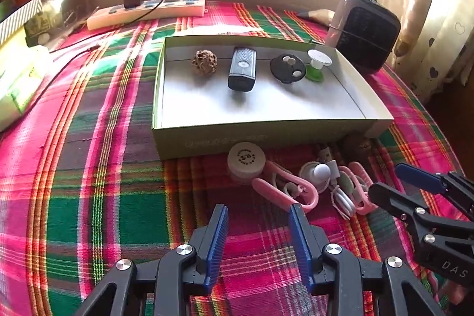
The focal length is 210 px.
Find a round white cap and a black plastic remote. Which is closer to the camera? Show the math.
Round white cap: pixel (245, 156), depth ≈ 14.8 cm
Black plastic remote: pixel (241, 79), depth ≈ 19.6 cm
Depths: 14.8 < 19.6
Answer: round white cap
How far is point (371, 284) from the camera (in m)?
0.062
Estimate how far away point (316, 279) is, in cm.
6.6
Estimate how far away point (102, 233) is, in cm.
10.9
